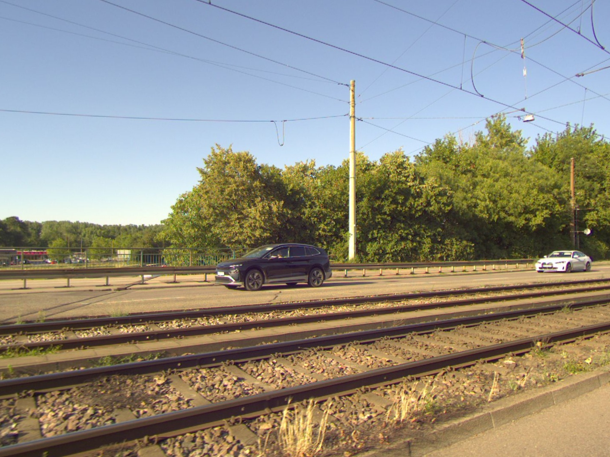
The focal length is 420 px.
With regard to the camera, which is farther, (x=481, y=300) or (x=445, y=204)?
(x=445, y=204)

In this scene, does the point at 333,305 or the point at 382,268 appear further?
the point at 382,268

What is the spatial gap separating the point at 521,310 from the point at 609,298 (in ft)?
13.1

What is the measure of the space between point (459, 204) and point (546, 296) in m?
25.4

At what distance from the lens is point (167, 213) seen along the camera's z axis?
1014 inches

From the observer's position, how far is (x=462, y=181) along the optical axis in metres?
39.3

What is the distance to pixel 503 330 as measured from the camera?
687 cm

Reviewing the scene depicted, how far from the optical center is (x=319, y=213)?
30029 mm

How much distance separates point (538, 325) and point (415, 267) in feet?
63.6

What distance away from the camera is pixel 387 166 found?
34.0 metres

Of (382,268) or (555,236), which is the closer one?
(382,268)

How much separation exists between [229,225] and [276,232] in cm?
502

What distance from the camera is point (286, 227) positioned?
28414 millimetres

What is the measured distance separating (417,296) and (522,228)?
3859cm

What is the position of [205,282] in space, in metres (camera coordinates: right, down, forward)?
(-3.83, 1.98, 15.81)

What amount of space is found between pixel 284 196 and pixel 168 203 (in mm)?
7928

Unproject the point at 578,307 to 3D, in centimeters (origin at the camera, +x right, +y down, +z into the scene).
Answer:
(591, 166, 970)

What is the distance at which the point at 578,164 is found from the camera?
188ft

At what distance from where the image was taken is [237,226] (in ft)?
84.8

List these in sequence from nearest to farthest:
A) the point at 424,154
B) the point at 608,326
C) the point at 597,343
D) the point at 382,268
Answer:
1. the point at 597,343
2. the point at 608,326
3. the point at 382,268
4. the point at 424,154

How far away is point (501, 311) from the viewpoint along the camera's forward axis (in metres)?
8.46

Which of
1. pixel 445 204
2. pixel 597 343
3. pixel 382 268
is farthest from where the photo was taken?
pixel 445 204

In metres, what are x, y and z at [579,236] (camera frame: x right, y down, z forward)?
(33.32, 1.02, 54.64)
